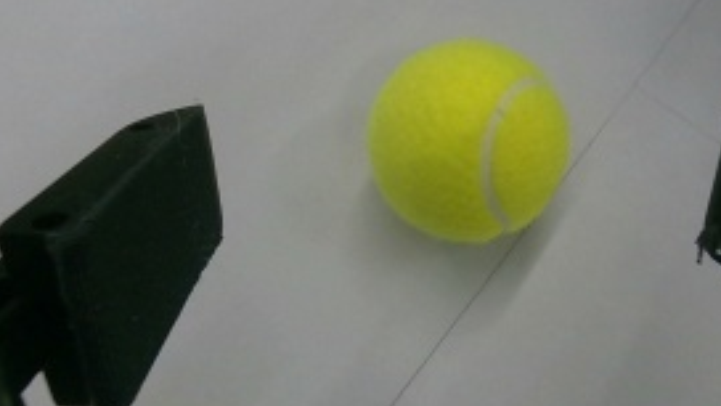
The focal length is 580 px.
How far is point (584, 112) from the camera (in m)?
0.249
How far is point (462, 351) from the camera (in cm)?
19.5
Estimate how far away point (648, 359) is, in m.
0.202
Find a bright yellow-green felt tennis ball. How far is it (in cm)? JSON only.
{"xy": [467, 126], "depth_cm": 16.4}
